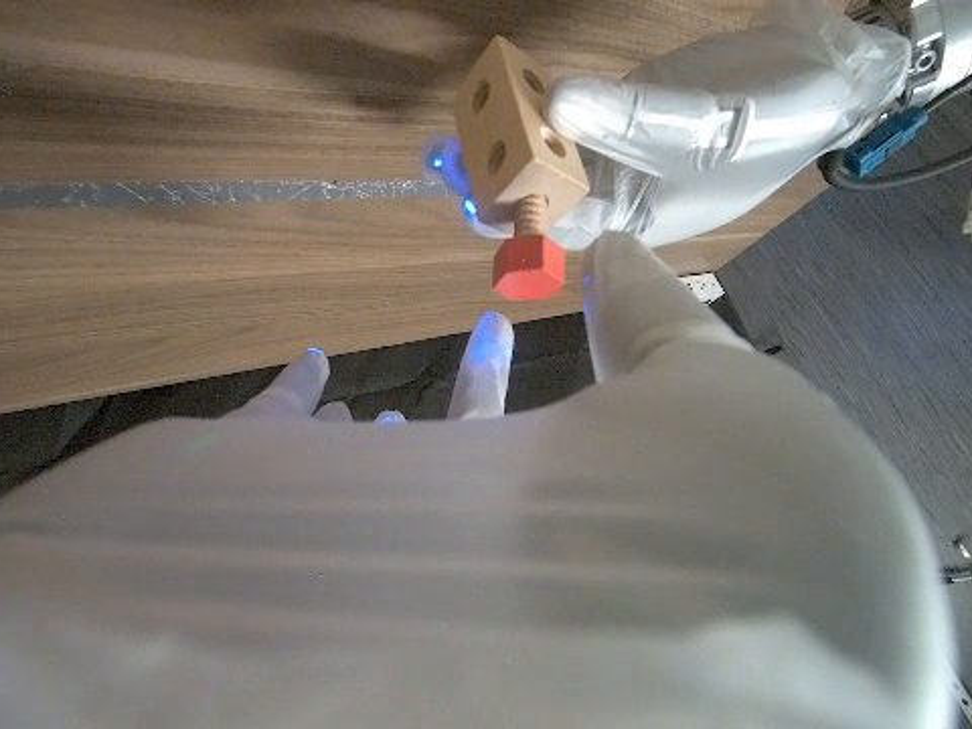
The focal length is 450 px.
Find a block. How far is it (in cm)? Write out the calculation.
Location: (505, 82)
Endpoints: (463, 153), (547, 125)
Span in the image = sqrt((547 - 463)^2 + (153 - 125)^2) = 89 px
Real span ≈ 3.1 cm
Depth = focal length * real span / span in the image = 450 * 3.1 / 89 = 15.7 cm
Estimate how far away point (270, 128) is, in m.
0.273
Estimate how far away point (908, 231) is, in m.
1.275
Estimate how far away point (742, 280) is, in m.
1.625
